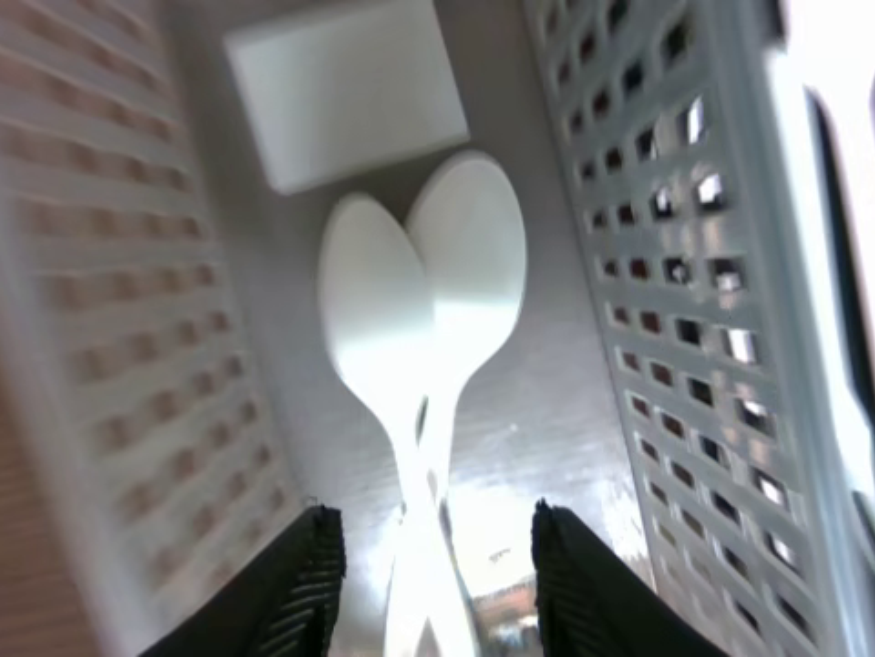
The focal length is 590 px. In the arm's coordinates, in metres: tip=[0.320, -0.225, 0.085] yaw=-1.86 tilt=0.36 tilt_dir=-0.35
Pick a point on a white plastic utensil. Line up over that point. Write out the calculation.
White plastic utensil: pixel (837, 28)
Spot straight below the gripper: (420, 411)
Error right in the image ~ 0.119 m
Error up in the image ~ 0.115 m
Image right, in the arm's axes = (cos(yaw), sin(yaw)) = (cos(-1.86), sin(-1.86)) = (-0.285, -0.958)
Image up, in the arm's axes = (-sin(yaw), cos(yaw)) = (0.958, -0.285)
Move = error right * image right + error up * image up = 0.119 * (-0.285, -0.958) + 0.115 * (0.958, -0.285) = (0.076, -0.147) m
Target = tip + move = (0.320, -0.225) + (0.076, -0.147) = (0.396, -0.372) m
Distance to move = sqrt(0.076**2 + (-0.147)**2) = 0.165 m
Lined up already (within 0.02 m)? 0.165 >= 0.02, so no
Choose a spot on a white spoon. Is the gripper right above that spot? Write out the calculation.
White spoon: pixel (376, 292)
Spot straight below the gripper: (420, 411)
Error right in the image ~ -0.014 m
Error up in the image ~ 0.037 m
Image right, in the arm's axes = (cos(yaw), sin(yaw)) = (cos(-1.86), sin(-1.86)) = (-0.285, -0.958)
Image up, in the arm's axes = (-sin(yaw), cos(yaw)) = (0.958, -0.285)
Move = error right * image right + error up * image up = -0.014 * (-0.285, -0.958) + 0.037 * (0.958, -0.285) = (0.039, 0.003) m
Target = tip + move = (0.320, -0.225) + (0.039, 0.003) = (0.359, -0.222) m
Distance to move = sqrt(0.039**2 + 0.003**2) = 0.039 m
Lined up (within 0.02 m)? 0.039 >= 0.02, so no
